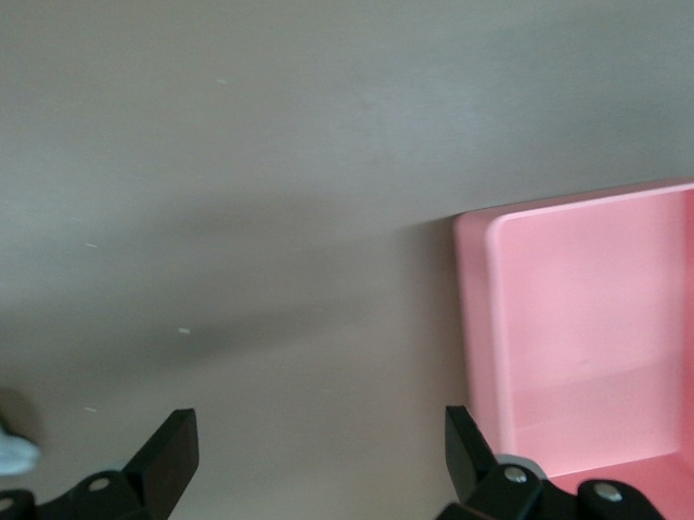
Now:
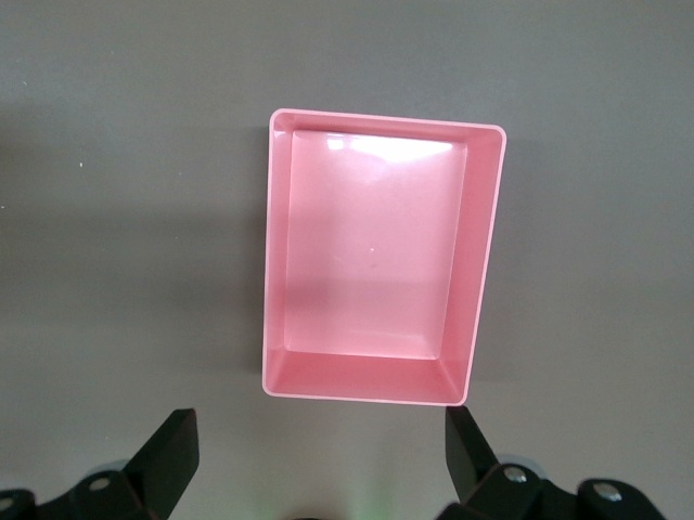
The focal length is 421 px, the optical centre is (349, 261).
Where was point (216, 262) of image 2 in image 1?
[386, 405]
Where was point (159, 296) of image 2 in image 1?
[320, 462]
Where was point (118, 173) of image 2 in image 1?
[241, 326]
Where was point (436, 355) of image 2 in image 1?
[676, 447]
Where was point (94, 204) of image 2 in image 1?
[216, 371]
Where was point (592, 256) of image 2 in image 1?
out of view
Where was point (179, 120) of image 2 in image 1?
[311, 241]
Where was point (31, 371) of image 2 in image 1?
out of view
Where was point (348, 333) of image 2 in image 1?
[562, 446]
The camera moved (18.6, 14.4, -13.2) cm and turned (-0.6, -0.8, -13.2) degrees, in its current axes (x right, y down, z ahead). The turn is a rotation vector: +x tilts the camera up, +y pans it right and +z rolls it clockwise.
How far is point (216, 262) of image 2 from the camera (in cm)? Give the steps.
Same point in image 1: (386, 405)
Lens distortion: small
With the camera's turn undone = (386, 405) rotated by (0.6, 0.8, 13.2) degrees = (358, 406)
Disparity in y = 406 − 262 = 144 px
Pixels from centre = 406 − 261 = 145 px
Depth = (focal length × move down − pixels from centre × move ahead) / disparity = (421 × 14.4 − 145 × (-13.2)) / 144 = (6062.4 − (-1914)) / 144 = 7976.4 / 144 = 55.4 cm
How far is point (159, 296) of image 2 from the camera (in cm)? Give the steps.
Same point in image 1: (320, 462)
Lens distortion: small
With the camera's turn undone = (320, 462) rotated by (0.6, 0.8, 13.2) degrees = (282, 445)
Disparity in y = 445 − 296 = 149 px
Pixels from centre = 445 − 261 = 184 px
Depth = (focal length × move down − pixels from centre × move ahead) / disparity = (421 × 14.4 − 184 × (-13.2)) / 149 = (6062.4 − (-2428.8)) / 149 = 8491.2 / 149 = 57.0 cm
